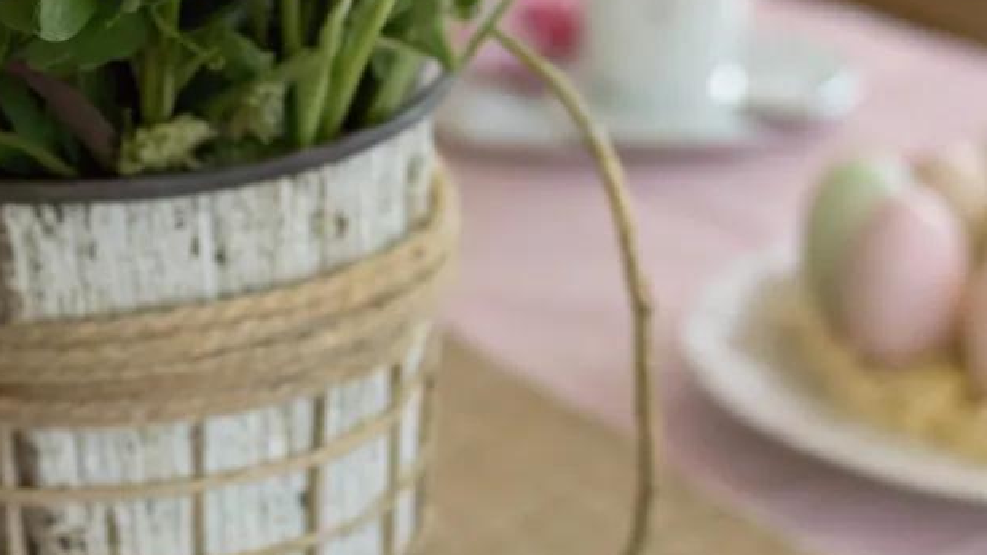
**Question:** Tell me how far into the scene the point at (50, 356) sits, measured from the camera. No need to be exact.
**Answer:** 85 cm

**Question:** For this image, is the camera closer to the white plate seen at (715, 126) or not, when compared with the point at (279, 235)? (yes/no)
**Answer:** no

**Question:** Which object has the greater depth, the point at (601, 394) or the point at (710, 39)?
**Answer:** the point at (710, 39)

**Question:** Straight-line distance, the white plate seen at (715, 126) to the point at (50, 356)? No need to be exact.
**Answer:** 52 cm

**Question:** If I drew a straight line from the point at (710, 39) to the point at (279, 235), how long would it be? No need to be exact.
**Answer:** 50 cm

